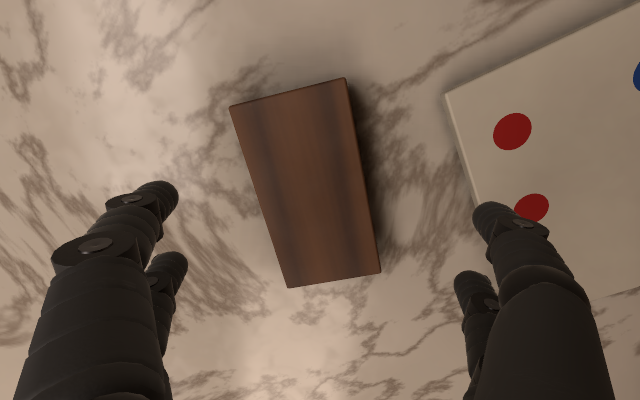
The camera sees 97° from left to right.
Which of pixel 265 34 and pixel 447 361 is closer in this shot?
pixel 265 34

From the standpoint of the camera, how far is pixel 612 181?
20.9cm

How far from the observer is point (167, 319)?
10.5 cm

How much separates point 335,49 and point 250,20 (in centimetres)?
6.1

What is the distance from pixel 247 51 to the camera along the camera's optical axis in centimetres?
19.9

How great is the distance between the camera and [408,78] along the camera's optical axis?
201 mm

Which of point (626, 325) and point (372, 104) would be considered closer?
point (372, 104)

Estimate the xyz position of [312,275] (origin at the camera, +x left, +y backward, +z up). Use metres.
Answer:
(0.006, -0.230, -0.062)

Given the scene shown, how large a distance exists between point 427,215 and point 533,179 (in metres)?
0.079

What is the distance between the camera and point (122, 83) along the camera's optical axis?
0.210 metres

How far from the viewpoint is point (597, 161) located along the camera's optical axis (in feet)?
0.670

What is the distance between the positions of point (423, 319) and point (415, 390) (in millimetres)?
100

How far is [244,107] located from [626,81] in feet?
0.826

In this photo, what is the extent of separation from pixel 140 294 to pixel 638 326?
0.413m

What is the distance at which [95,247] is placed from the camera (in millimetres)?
71

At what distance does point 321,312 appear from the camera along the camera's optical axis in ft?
0.914

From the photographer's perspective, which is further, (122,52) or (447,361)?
(447,361)

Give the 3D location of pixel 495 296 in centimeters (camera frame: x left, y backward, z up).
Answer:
(-7.5, -12.0, -4.1)

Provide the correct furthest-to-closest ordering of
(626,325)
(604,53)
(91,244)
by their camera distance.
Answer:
(626,325)
(604,53)
(91,244)

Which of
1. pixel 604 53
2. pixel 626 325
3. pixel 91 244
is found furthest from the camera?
pixel 626 325

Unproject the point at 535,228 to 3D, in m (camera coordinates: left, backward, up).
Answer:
(-0.076, -0.099, -0.010)

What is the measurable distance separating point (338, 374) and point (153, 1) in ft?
1.213

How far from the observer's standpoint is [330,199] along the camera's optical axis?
0.206m
